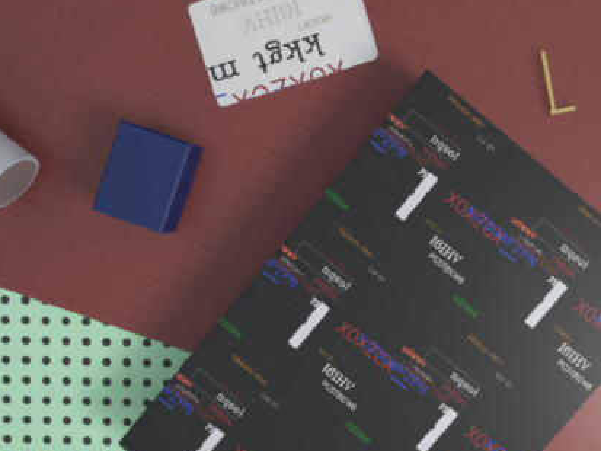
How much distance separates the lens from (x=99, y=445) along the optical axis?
32.8 cm

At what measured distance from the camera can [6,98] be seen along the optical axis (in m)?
0.322

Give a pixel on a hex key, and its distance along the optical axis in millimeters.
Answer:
(549, 89), 288 millimeters

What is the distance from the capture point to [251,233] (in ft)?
1.024

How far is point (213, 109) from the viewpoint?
31.1 centimetres

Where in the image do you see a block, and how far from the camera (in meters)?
[147,178], 0.292 meters

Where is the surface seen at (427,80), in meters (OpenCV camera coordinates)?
(0.059, -0.067, 0.271)

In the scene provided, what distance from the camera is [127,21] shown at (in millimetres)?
313

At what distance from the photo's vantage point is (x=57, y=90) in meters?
0.319

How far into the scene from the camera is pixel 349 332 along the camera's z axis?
0.922ft

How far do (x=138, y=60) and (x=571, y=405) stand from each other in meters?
0.275

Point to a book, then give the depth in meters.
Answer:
(402, 342), 0.279 meters

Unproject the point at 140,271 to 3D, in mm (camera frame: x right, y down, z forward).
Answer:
(-83, 24, 320)

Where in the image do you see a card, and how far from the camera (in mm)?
[283,31], 304 mm

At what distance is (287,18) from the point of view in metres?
0.303
